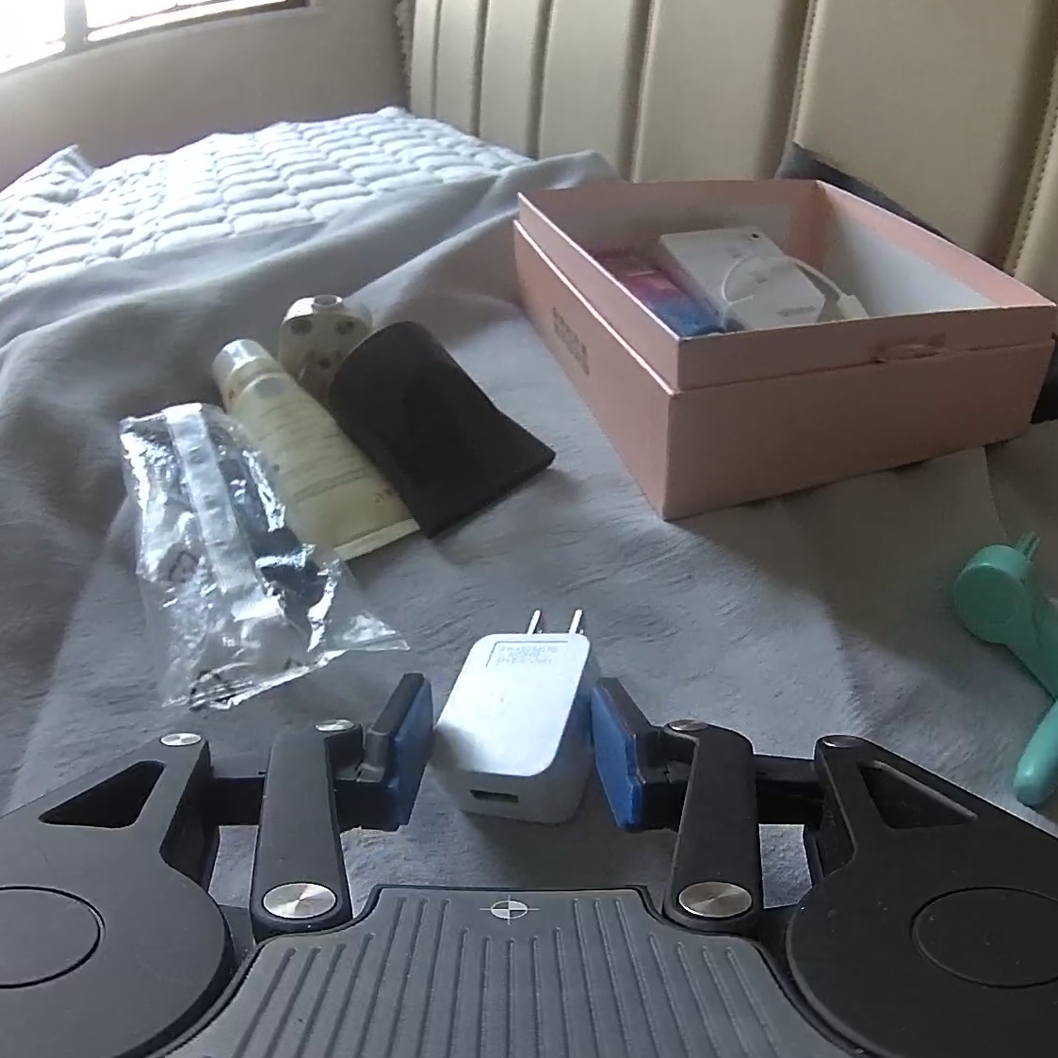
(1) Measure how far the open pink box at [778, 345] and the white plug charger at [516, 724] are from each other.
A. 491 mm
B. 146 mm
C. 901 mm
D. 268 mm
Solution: B
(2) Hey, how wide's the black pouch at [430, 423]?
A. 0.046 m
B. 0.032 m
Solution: A
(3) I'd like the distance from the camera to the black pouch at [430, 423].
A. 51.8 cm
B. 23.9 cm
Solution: B
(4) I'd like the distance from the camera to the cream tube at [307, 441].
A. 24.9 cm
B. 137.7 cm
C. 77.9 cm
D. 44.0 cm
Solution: A
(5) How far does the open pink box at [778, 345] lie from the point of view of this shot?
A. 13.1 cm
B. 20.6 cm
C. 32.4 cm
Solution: B
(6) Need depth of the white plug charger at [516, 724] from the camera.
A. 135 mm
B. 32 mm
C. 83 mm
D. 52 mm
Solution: A
